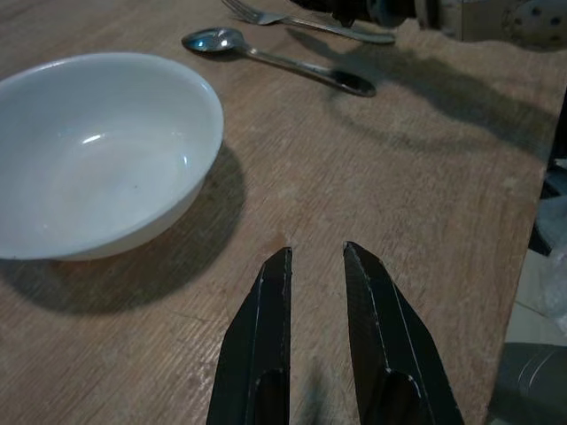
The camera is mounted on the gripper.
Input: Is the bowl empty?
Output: Yes, it looks empty.
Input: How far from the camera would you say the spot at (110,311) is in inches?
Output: 7.1 inches
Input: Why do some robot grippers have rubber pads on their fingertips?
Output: Rubber pads add friction, so the gripper can hold things without them slipping.
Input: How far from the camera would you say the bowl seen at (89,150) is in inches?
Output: 9.0 inches
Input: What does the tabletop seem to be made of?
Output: The tabletop seems to be made of wood, or something with a wood-like finish.
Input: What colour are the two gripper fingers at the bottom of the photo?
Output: The gripper fingers are black.
